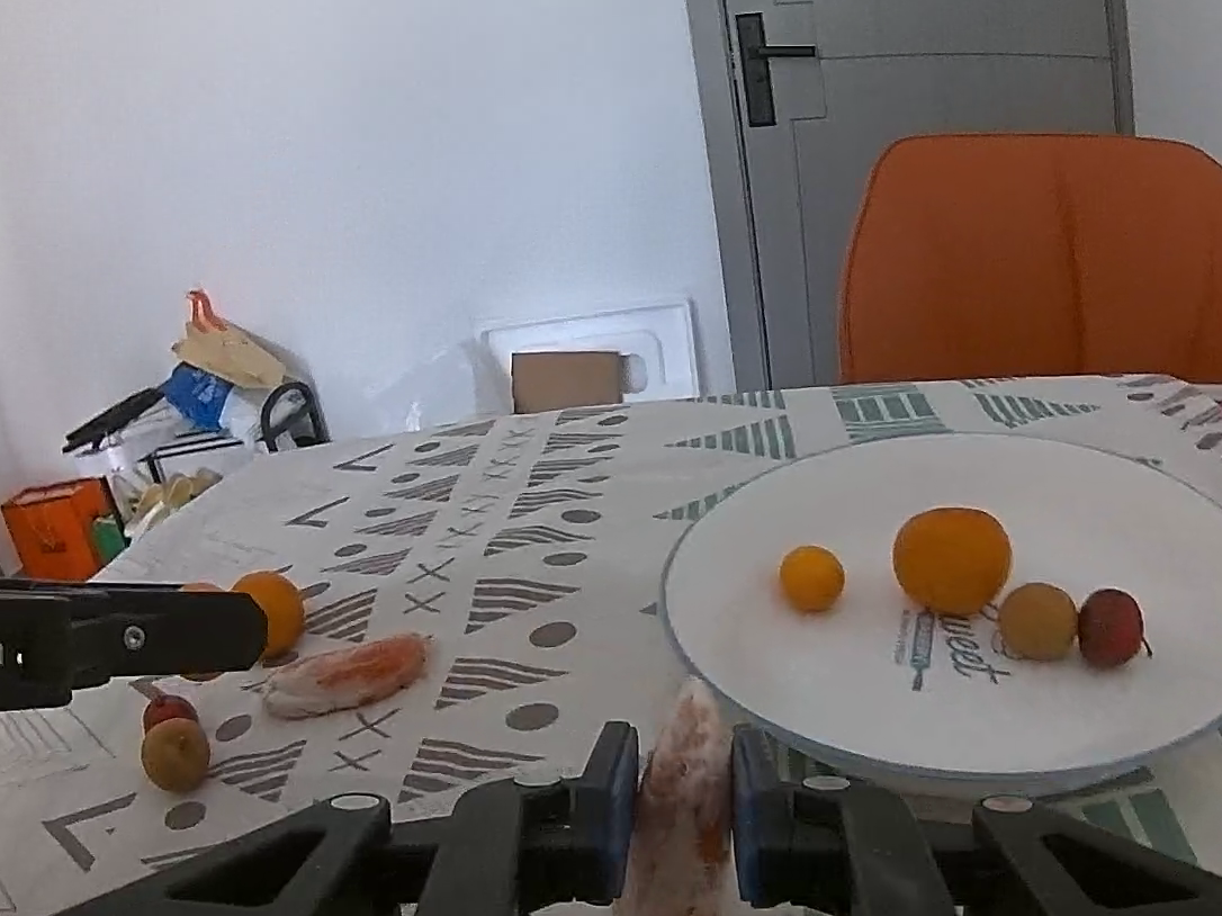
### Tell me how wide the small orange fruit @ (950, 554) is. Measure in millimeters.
about 42 mm

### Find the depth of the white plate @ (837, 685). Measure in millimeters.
about 270 mm

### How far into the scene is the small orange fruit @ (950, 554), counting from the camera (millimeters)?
about 279 mm

